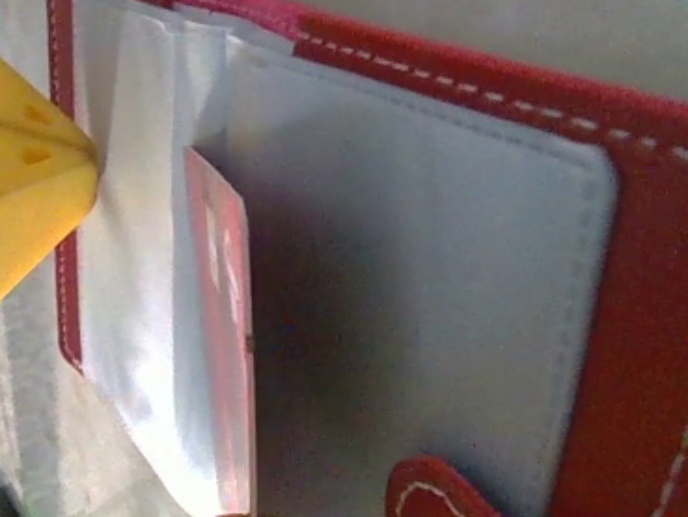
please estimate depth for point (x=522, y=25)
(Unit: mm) about 74 mm
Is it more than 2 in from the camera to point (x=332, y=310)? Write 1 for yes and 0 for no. 1
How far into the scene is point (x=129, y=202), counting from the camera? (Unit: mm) about 144 mm
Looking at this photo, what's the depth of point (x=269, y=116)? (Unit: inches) about 4.1 in
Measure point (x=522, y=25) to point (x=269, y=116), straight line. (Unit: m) about 0.041 m
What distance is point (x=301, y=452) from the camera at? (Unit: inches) about 4.4 in
